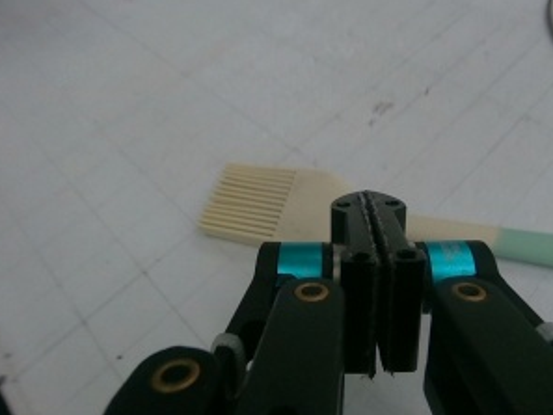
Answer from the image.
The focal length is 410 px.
The point at (x=6, y=339) is how far from the camera? Roughly 14.0cm.
If you measured straight from the point at (x=131, y=285) to the point at (x=270, y=125) with a ruler, what would you get? About 8.3cm apart.
Which sits further from the lens, the point at (x=382, y=28) or the point at (x=518, y=53)? That's the point at (x=382, y=28).
